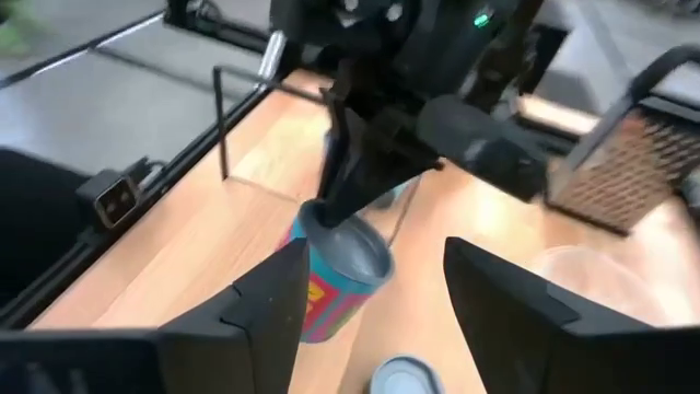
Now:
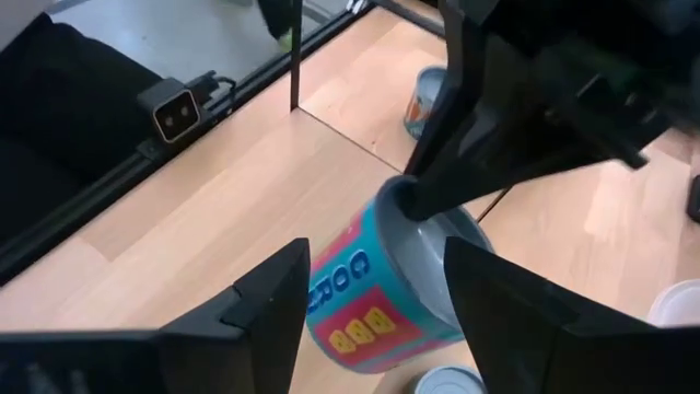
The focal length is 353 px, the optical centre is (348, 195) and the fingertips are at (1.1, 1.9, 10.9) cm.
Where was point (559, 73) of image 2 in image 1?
[385, 126]
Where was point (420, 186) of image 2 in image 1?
[327, 204]
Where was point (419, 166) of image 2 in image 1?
[324, 192]
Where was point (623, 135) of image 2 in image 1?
[425, 154]
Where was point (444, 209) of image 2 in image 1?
[346, 216]
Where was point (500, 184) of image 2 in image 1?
[376, 194]
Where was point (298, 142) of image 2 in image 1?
[234, 206]
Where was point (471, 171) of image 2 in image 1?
[356, 188]
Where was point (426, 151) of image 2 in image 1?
[326, 182]
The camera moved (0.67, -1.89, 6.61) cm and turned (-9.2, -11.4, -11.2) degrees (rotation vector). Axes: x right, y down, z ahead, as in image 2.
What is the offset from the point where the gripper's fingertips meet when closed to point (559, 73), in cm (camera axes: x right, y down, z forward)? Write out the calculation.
In image 1: (385, 126)
Lens distortion: small
With the camera's turn undone = (385, 126) rotated by (9.2, 11.4, 11.2) degrees = (482, 77)
Shift in x = 482 - 559 = -77 px
Pixels from centre = 482 - 348 = 134 px
Depth = (focal length · move right - pixels from centre · move ahead) / shift = (353 · 0.67 - 134 · 6.61) / (-77) = (236.51 - 885.74) / (-77) = -649.23 / (-77) = 8.4 cm
Right of the camera = (x - centre x) · depth / focal length = (559 - 348) · 8.4 / 353 = 5.0 cm
Down from the camera = (y - centre y) · depth / focal length = (73 - 195) · 8.4 / 353 = -2.9 cm
From the fingertips = (right, down, depth) - fingertips = (5.0, -2.9, 8.4) - (1.1, 1.9, 10.9) = (3.9, -4.8, -2.5) cm
Between the fingers? no
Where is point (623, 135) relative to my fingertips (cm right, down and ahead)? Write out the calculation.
In image 1: (425, 154)
Lens distortion: small
With the camera's turn undone = (425, 154) rotated by (9.2, 11.4, 11.2) degrees = (520, 115)
Shift in x = 520 - 623 = -103 px
Pixels from centre = 520 - 348 = 172 px
Depth = (focal length · move right - pixels from centre · move ahead) / shift = (353 · 0.67 - 172 · 6.61) / (-103) = (236.51 - 1136.92) / (-103) = -900.41 / (-103) = 8.7 cm
Right of the camera ≈ 6.9 cm
Down from the camera ≈ -1.5 cm
From the fingertips = (right, down, depth) - fingertips = (6.9, -1.5, 8.7) - (1.1, 1.9, 10.9) = (5.8, -3.4, -2.2) cm
Between the fingers? no
